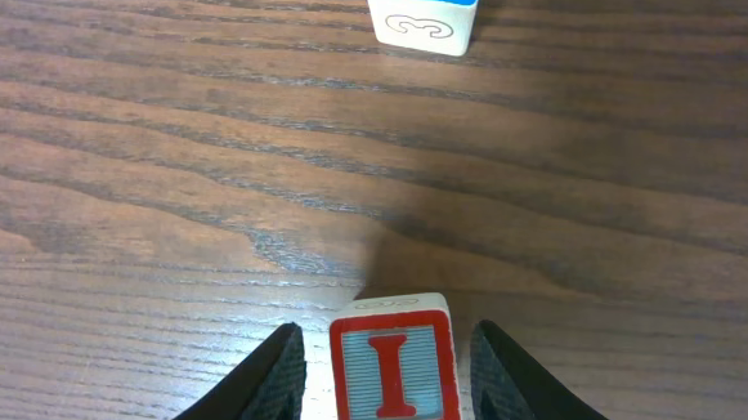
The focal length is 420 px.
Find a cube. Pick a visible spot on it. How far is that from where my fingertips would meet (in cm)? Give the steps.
Where the fingertips would meet: at (381, 356), depth ≈ 9.5 cm
Cube: at (390, 331), depth ≈ 9.8 cm
Ahead = object depth − fingertip depth = 9.8 − 9.5 = 0.3 cm
Right of the fingertips ≈ 0.2 cm
Down from the fingertips ≈ -0.5 cm
Straight-line distance = √(ahead² + right² + down²) = √(0.3² + 0.2² + (-0.5)²) = 0.6 cm
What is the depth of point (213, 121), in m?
0.142
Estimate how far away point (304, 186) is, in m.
0.137
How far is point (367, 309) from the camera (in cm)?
10.1
